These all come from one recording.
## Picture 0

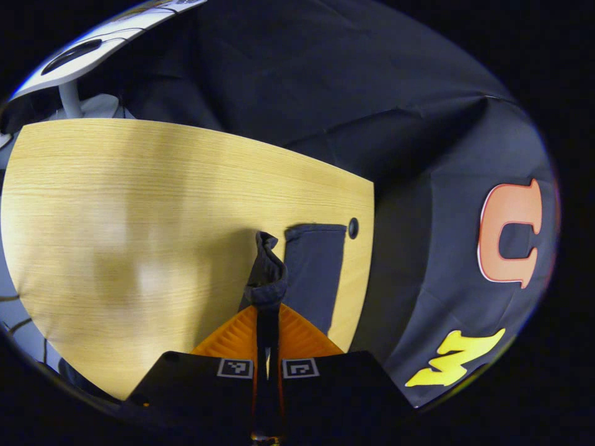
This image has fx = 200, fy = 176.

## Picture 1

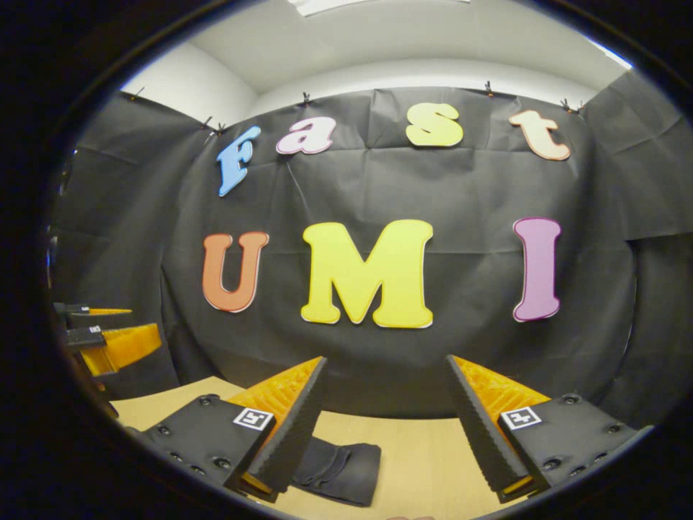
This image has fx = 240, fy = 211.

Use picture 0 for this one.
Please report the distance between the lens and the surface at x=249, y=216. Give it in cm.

25.5 cm.

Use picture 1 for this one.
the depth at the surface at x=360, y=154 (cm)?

69.6 cm.

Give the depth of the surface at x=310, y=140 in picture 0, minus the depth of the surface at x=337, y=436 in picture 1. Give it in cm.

20.9 cm.

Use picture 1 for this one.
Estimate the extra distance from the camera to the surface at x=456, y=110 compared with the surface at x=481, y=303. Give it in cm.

13.4 cm.

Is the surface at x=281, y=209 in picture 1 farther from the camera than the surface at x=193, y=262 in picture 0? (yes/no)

Yes.

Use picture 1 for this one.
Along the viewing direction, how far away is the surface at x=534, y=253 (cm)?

44.3 cm.

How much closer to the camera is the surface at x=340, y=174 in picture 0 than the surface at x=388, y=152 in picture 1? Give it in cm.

23.7 cm.

